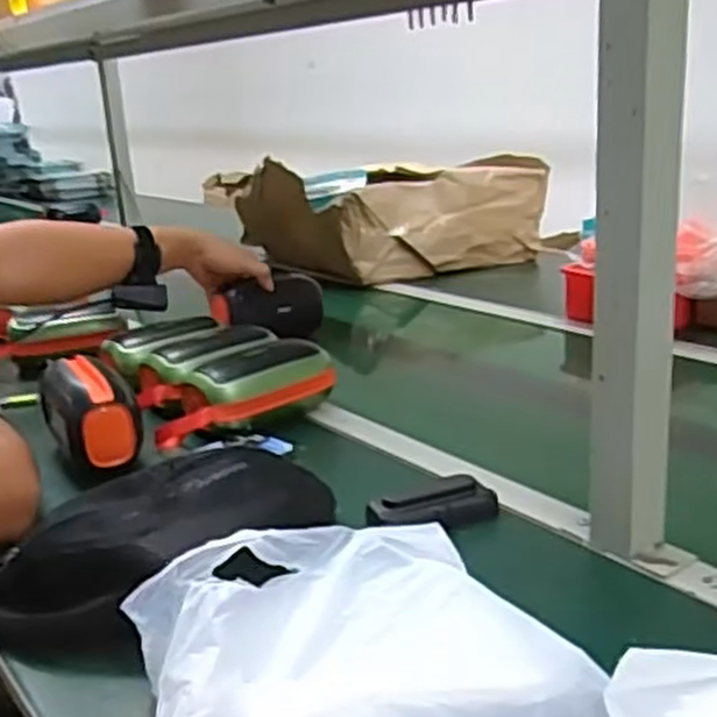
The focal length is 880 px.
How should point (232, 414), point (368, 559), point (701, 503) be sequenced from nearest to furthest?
point (368, 559) → point (232, 414) → point (701, 503)

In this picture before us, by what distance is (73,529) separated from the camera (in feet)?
2.126

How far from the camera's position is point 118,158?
2.559 meters

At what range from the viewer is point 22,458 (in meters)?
0.777

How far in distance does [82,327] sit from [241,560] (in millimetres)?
752

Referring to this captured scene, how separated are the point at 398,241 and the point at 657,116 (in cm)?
107.9

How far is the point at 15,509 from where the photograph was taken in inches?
29.02

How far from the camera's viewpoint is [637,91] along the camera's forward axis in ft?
1.841

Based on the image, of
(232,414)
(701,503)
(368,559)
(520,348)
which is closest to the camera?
(368,559)

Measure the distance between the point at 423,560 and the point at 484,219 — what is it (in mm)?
1207

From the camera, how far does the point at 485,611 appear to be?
0.553m

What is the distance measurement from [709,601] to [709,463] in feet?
1.727

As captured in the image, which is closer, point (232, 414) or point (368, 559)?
point (368, 559)

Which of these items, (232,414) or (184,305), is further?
(184,305)

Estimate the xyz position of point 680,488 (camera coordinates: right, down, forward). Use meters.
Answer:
(0.414, 0.167, 1.122)

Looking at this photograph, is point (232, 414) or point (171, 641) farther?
point (232, 414)

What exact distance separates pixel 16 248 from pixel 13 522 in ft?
1.501

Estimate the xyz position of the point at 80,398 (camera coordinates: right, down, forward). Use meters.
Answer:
(-0.265, 0.038, 0.842)

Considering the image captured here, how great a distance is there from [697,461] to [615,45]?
0.687 m

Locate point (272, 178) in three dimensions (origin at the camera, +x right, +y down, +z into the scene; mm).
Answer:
(-169, -354, 1745)

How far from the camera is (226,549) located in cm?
57.1

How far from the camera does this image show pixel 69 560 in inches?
24.94

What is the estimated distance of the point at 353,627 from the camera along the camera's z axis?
54.8cm
